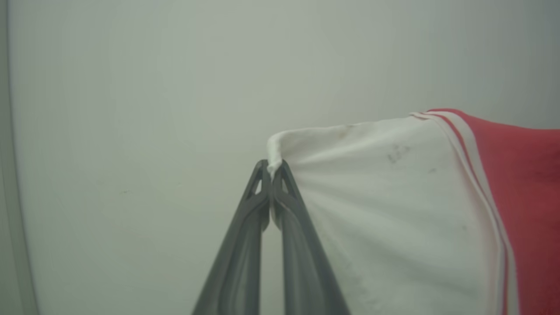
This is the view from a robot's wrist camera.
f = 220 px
How far away does the pale plain wall at (175, 87) sit from the point where this was shot, in centimetres? Answer 'none' if you can't see it.
That's 47.3 cm.
